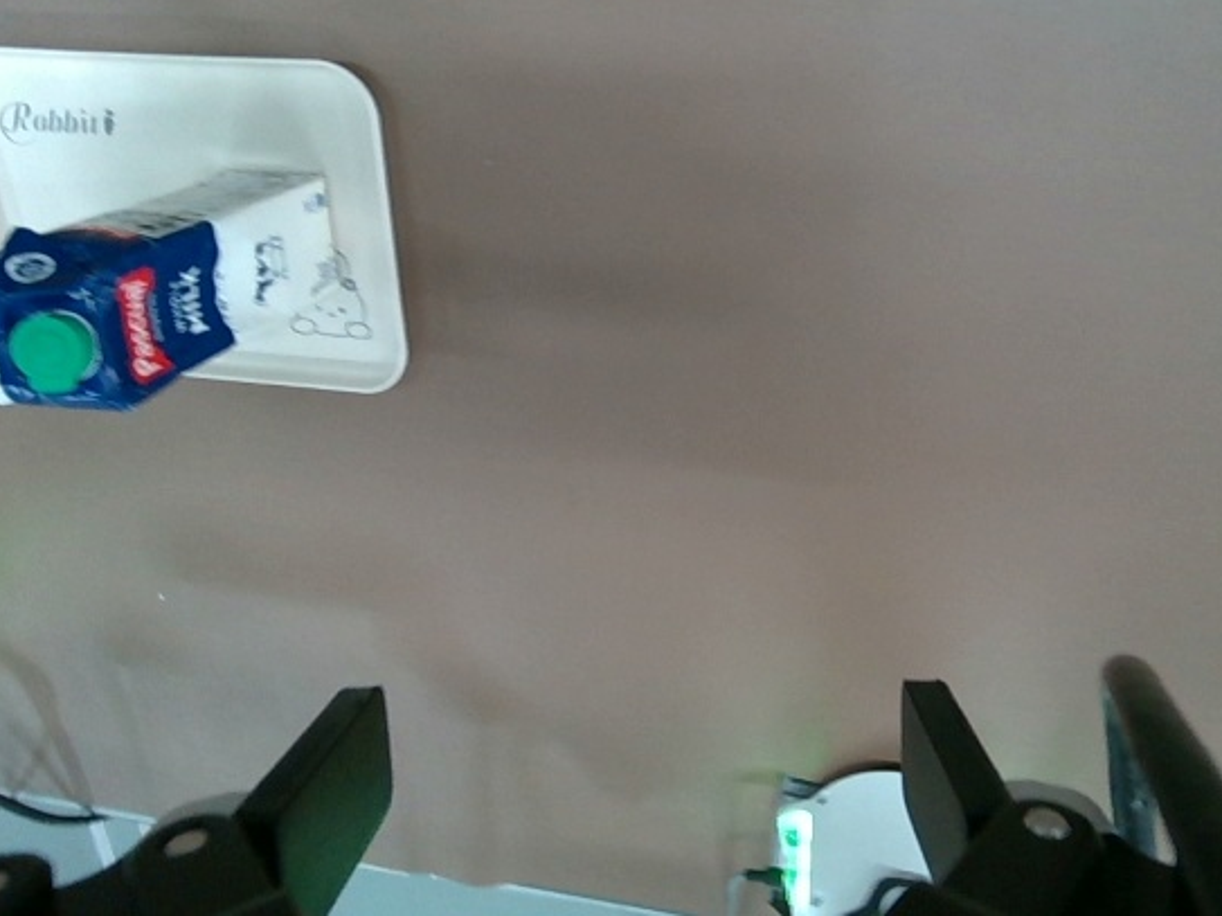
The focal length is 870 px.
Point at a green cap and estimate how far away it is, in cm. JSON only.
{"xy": [50, 343], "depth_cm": 38.7}
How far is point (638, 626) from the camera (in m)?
0.668
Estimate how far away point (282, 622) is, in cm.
72.8
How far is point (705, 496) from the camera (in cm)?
60.9
